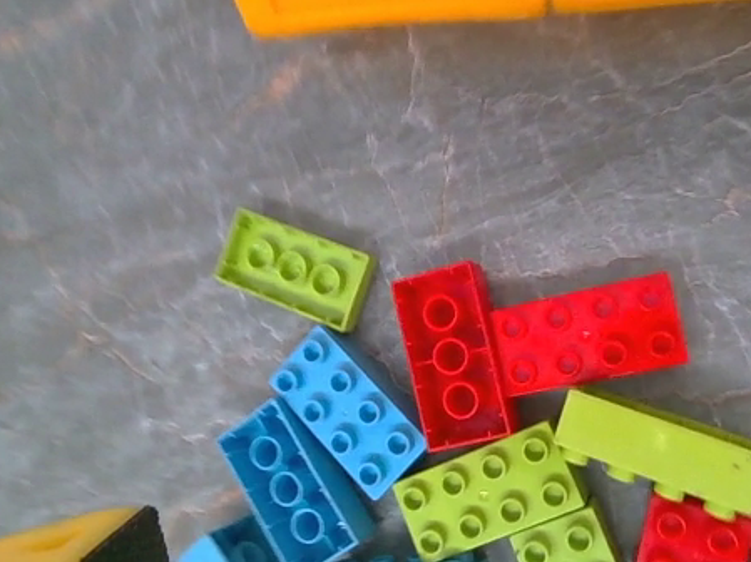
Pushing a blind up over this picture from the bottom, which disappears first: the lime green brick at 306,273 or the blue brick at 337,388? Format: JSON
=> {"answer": "the blue brick"}
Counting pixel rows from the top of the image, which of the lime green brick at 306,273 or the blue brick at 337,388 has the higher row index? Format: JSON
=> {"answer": "the blue brick"}
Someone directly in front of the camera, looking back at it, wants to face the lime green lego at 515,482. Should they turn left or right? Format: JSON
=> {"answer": "left"}
